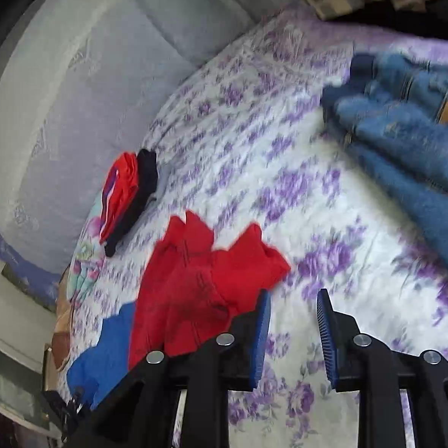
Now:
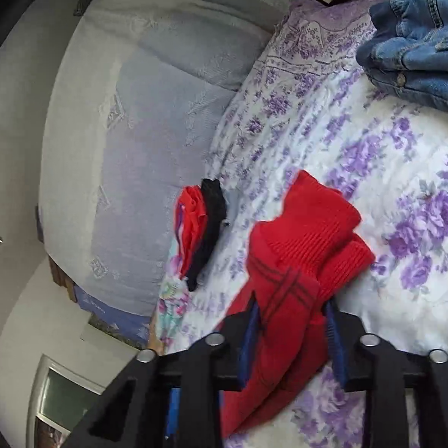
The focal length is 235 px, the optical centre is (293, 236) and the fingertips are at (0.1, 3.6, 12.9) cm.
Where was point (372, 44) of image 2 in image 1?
[338, 94]
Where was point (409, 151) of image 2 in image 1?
[331, 200]
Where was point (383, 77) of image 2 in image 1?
[335, 127]
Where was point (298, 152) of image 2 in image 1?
[239, 154]
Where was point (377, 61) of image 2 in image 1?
[335, 115]
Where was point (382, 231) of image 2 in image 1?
[295, 255]
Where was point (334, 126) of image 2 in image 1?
[278, 146]
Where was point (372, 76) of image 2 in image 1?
[326, 119]
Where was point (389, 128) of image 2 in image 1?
[323, 172]
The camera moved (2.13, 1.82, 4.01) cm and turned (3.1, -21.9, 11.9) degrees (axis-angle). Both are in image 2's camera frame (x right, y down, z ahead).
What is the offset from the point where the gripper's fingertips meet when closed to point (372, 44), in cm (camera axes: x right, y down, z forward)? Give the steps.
Match in image 1: (338, 94)
Lens distortion: too large to triangulate
Depth ≈ 13.6 cm
Right of the camera ≈ 6.5 cm
Down from the camera ≈ -15.8 cm
From the fingertips = (right, down, depth) - fingertips = (6.5, -15.8, 13.6) - (0.1, 3.6, 12.9) = (6.4, -19.4, 0.7) cm
Between the fingers? no
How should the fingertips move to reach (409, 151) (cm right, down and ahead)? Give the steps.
Match in image 1: (331, 200)
Lens distortion: too large to triangulate
Depth ≈ 11.8 cm
Right of the camera ≈ 6.8 cm
Down from the camera ≈ -4.9 cm
From the fingertips = (right, down, depth) - fingertips = (6.8, -4.9, 11.8) - (0.1, 3.6, 12.9) = (6.7, -8.5, -1.1) cm
Between the fingers? no
